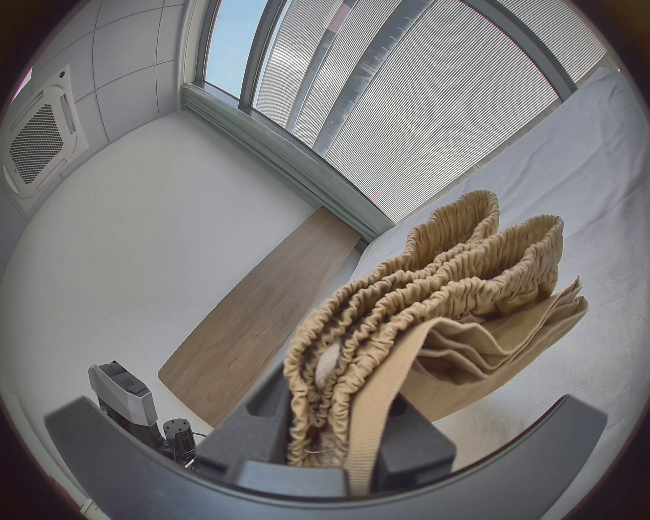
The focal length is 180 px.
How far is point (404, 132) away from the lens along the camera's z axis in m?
0.80

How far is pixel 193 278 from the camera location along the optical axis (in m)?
0.83

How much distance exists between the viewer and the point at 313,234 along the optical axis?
47.17 inches

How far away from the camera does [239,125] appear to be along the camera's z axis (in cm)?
110.5

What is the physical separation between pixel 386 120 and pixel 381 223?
2.157 feet

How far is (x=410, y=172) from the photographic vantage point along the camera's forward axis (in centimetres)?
92.9

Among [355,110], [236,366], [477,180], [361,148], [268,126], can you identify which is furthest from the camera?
[268,126]

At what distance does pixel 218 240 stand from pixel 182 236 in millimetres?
231

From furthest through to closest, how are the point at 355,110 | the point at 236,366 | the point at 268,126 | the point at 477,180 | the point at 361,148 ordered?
1. the point at 268,126
2. the point at 361,148
3. the point at 355,110
4. the point at 236,366
5. the point at 477,180

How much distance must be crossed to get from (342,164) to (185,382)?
62.75 inches

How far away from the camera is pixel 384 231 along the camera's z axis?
1197 millimetres

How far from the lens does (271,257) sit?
1019 mm

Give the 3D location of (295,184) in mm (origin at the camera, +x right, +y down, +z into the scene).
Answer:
(-230, -584, 1291)

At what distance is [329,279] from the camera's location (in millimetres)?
1098

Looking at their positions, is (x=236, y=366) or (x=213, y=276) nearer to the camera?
(x=236, y=366)

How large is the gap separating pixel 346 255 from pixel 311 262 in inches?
10.69

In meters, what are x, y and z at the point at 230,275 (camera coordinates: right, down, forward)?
(-0.540, 0.087, 0.928)

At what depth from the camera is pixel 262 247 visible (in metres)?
1.08

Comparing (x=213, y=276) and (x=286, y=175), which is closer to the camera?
(x=213, y=276)

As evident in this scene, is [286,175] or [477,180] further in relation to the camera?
[286,175]

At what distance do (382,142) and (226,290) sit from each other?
1.25m

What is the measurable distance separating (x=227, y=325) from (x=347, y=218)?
3.381ft

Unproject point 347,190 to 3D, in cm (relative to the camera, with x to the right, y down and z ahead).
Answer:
(15.7, -46.7, 113.3)
